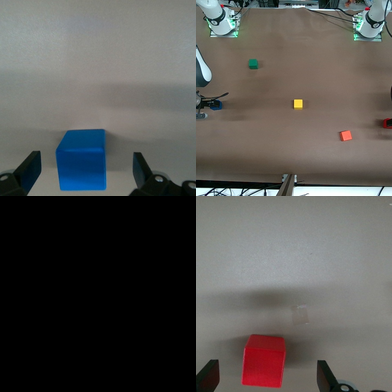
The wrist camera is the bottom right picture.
- Can you tell how far the deep red matte cube @ (264, 360) is from the camera?
Options: 135 mm | 197 mm
- 197 mm
- Give me the width of the deep red matte cube @ (264, 360), please.
Options: 190 mm | 25 mm | 97 mm | 49 mm
- 49 mm
